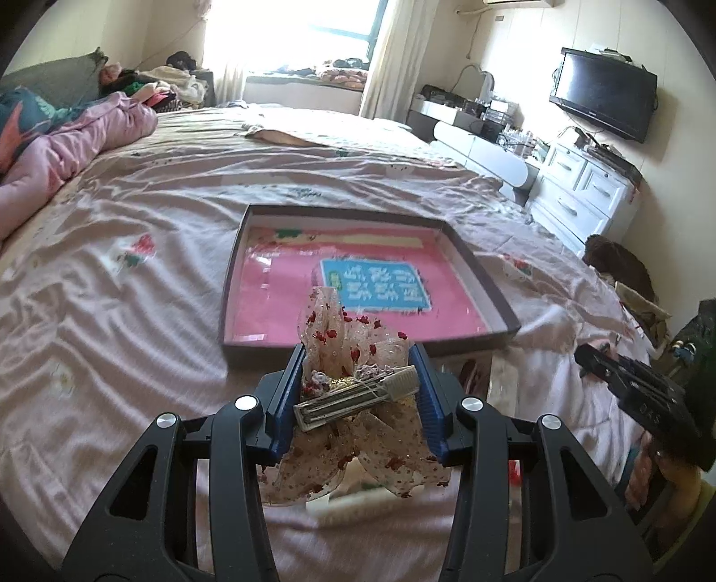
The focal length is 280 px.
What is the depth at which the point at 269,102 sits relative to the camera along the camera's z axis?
2.185 meters

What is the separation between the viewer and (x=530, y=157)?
1.363m

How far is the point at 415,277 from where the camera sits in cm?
34.9

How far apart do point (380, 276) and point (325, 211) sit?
0.125 meters

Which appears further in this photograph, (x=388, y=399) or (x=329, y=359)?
(x=329, y=359)

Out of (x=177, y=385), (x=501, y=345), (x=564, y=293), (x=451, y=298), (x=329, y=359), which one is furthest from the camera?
(x=564, y=293)

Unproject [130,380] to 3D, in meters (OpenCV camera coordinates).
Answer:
(-0.179, 0.075, 0.153)

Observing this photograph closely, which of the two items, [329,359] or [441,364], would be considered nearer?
[329,359]

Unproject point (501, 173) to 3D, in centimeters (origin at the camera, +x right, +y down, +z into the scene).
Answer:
(91.2, -70.9, 147.1)

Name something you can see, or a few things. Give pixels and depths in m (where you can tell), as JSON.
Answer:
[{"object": "shallow dark tray", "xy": [233, 278], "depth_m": 0.249}, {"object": "sheer bow hair clip", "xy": [354, 358], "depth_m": 0.125}, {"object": "wrinkled pink quilt", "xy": [112, 314]}, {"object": "wall TV", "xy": [602, 94]}]

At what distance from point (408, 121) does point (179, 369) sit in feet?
10.029

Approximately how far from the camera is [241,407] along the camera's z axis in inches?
2.78

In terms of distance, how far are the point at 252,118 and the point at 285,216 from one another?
1033mm

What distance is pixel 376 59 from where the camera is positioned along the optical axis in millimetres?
2025

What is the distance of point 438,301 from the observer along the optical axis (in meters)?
0.325

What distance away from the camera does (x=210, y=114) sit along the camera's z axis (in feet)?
3.593

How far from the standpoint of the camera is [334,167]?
0.601m

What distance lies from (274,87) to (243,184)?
2473 millimetres
